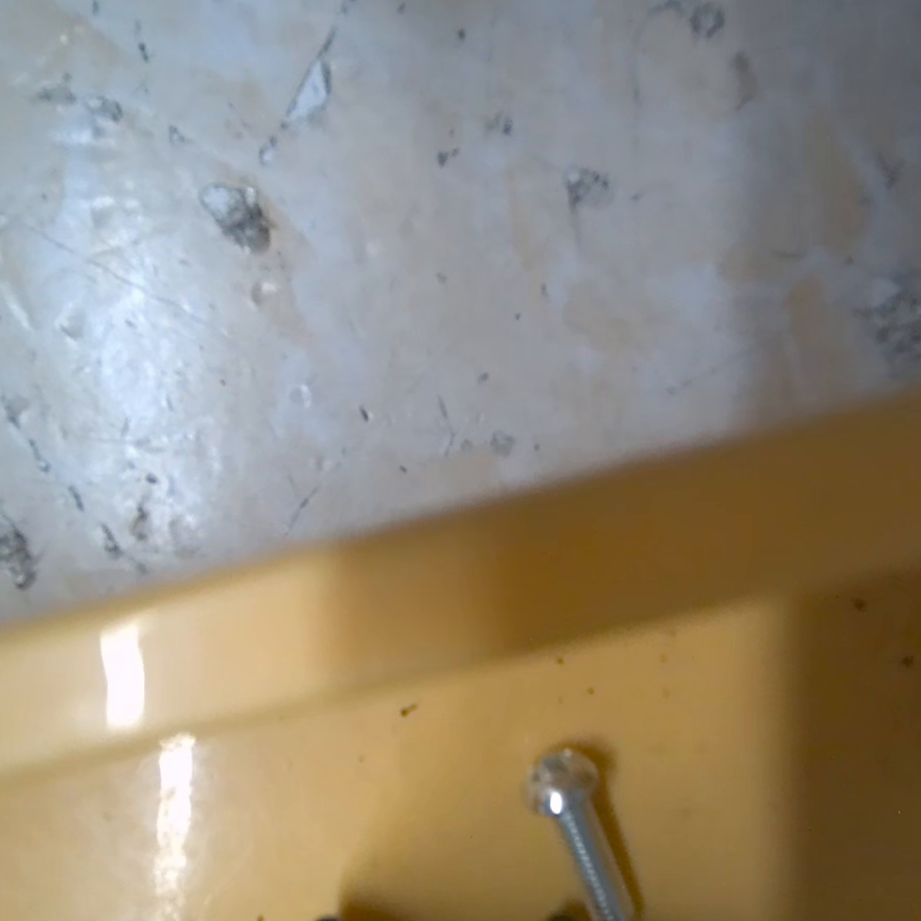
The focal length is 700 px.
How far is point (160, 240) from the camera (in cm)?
8.9
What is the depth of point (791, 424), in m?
0.086
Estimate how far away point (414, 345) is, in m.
0.089
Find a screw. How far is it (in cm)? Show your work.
Position in the image: (561, 783)
Opposite edges: (546, 754), (634, 913)
Apparent size = sqrt((634 - 546)^2 + (913 - 754)^2) = 182 px
Physical size: about 2.4 cm
Depth = focal length * physical size / apparent size = 700 * 2.4 / 182 = 9.2 cm
